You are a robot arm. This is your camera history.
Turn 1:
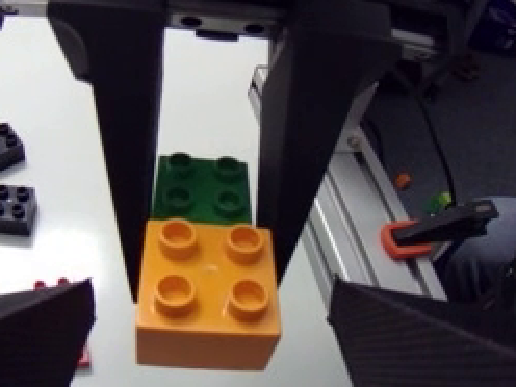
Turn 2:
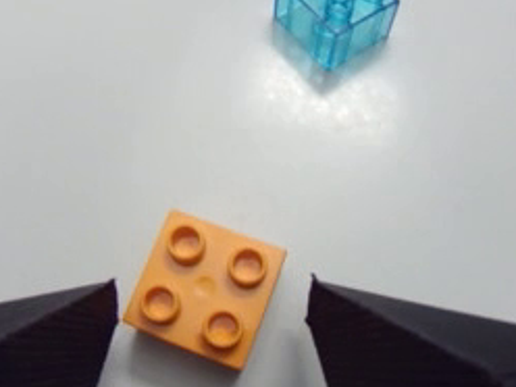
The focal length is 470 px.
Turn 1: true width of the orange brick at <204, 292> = 3 cm
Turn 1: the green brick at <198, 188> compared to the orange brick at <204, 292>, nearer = the orange brick
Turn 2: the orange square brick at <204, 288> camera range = 11 cm
